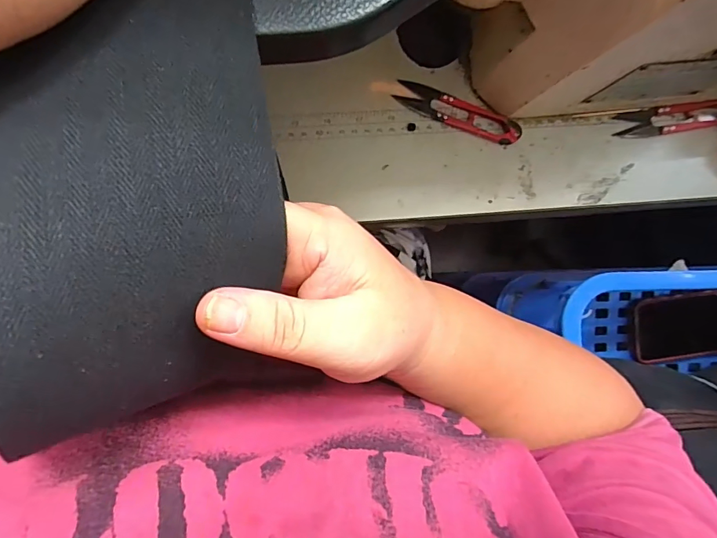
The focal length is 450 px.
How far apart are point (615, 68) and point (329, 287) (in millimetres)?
246

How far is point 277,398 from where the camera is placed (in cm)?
21.7

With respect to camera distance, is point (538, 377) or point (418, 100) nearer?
point (538, 377)

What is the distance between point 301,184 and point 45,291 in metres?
0.24

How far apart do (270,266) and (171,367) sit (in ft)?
0.16

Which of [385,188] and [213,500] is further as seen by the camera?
[385,188]

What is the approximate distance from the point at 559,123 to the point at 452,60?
0.10 m

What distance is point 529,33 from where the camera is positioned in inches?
11.35

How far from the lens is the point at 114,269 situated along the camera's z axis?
0.415ft

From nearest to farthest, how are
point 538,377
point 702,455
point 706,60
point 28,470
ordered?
point 28,470
point 538,377
point 706,60
point 702,455

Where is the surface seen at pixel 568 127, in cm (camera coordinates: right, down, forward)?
(17.0, -11.6, 37.8)

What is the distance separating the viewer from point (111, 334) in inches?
5.16

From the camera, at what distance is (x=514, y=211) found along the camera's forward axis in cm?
37.2

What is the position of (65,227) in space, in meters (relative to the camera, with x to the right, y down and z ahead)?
(-0.083, -0.012, 0.121)

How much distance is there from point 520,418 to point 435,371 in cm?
6.9

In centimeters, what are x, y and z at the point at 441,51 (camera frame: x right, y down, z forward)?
(6.6, -17.5, 36.5)

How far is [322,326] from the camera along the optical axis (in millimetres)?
153

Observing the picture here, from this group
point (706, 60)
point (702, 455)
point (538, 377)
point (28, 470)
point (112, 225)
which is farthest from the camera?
point (702, 455)

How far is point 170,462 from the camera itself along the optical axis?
18.7 centimetres

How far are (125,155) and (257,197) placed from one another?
1.66 inches

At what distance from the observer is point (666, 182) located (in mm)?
389

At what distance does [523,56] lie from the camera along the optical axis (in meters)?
0.30

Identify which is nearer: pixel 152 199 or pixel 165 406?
pixel 152 199
